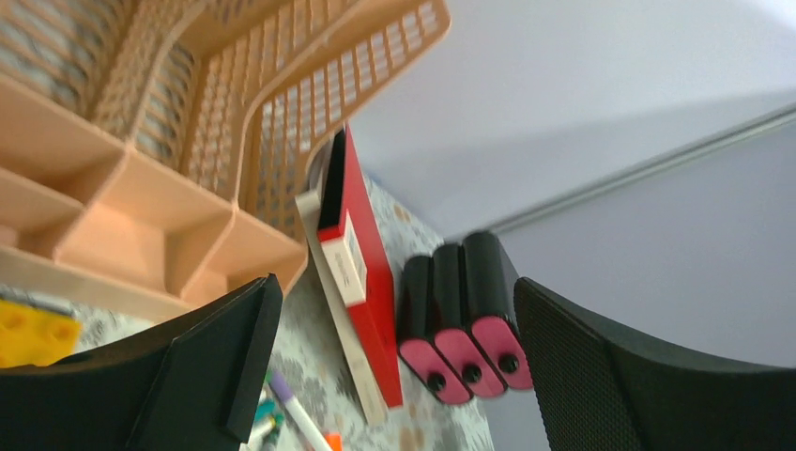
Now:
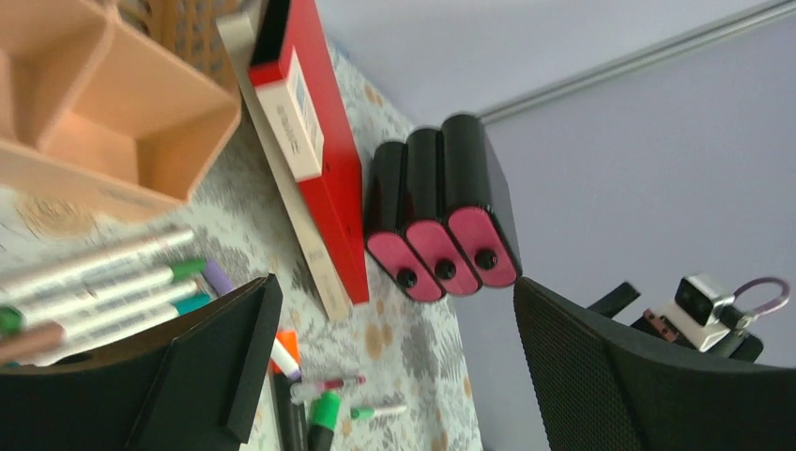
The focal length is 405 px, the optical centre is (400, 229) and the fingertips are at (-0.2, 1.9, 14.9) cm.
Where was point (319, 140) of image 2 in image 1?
[363, 272]
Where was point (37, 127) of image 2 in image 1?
[180, 282]
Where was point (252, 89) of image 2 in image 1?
[319, 244]
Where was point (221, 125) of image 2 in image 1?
[294, 268]
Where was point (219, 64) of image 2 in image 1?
[291, 220]
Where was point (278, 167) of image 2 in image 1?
[331, 295]
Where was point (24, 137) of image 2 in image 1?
[170, 289]
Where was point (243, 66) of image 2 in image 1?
[313, 228]
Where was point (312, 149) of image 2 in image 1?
[359, 281]
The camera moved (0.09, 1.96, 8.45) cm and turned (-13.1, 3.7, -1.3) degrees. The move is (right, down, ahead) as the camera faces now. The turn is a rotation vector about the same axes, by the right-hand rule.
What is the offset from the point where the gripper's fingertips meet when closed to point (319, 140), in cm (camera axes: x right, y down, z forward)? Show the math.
In image 1: (363, 272)
Lens distortion: small
Without the rotation = (363, 272) rotated by (13.1, -3.7, 1.3) degrees = (336, 178)
Parallax in y = 178 - 140 = 38 px
Pixels from centre = 178 - 229 = -51 px
Depth = (focal length * move down - pixels from centre * move ahead) / parallax = (405 * 1.96 - (-51) * 8.45) / 38 = (793.8 - (-430.95)) / 38 = 1224.75 / 38 = 32.2 cm
Right of the camera = (x - centre x) * depth / focal length = (319 - 400) * 32.2 / 405 = -6.4 cm
Down from the camera = (y - centre y) * depth / focal length = (140 - 229) * 32.2 / 405 = -7.1 cm
From the fingertips = (right, down, depth) - fingertips = (-6.4, -7.1, 32.2) - (-0.2, 1.9, 14.9) = (-6.2, -9.0, 17.3) cm
Would closing now pinch that exact spot? no
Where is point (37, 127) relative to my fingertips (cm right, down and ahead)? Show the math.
In image 1: (180, 282)
Lens distortion: small
Without the rotation = (180, 282) rotated by (13.1, -3.7, 1.3) degrees = (145, 184)
Parallax in x = 145 - 37 = 108 px
Pixels from centre = 145 - 400 = -255 px
Depth = (focal length * move right - pixels from centre * move ahead) / parallax = (405 * 0.09 - (-255) * 8.45) / 108 = (36.45 - (-2154.75)) / 108 = 2191.2 / 108 = 20.3 cm
Right of the camera: about -18.5 cm
Down from the camera: about -5.2 cm
From the fingertips = (right, down, depth) - fingertips = (-18.5, -5.2, 20.3) - (-0.2, 1.9, 14.9) = (-18.3, -7.1, 5.4) cm
Would closing now pinch that exact spot? no
